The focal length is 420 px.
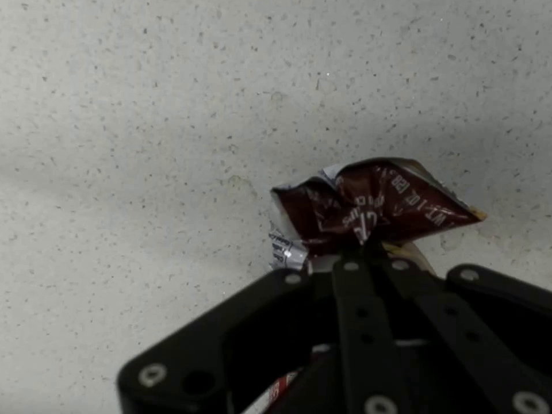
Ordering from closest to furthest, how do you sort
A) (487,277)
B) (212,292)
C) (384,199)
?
(487,277) → (384,199) → (212,292)

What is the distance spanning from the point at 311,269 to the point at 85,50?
0.182 m

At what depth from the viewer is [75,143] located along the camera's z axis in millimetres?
256

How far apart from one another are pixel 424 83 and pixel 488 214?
9.5cm

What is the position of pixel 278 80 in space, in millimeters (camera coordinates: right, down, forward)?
(1, -70, 234)

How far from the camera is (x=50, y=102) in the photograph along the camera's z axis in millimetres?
245

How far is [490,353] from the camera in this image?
83mm

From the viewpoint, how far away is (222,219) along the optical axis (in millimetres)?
275

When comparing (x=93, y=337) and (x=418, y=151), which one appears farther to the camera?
(x=93, y=337)

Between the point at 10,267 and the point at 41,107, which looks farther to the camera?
the point at 10,267

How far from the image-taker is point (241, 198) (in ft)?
0.876

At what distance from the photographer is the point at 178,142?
253 millimetres

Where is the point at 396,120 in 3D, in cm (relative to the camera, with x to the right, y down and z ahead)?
(6.9, -4.9, 24.0)

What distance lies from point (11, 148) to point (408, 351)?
26.2 cm

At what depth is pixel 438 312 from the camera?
9.8 cm

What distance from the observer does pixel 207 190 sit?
26.6cm

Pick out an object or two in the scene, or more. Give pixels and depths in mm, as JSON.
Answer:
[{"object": "packet", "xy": [378, 201], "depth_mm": 147}]

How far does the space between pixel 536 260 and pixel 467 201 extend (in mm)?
67
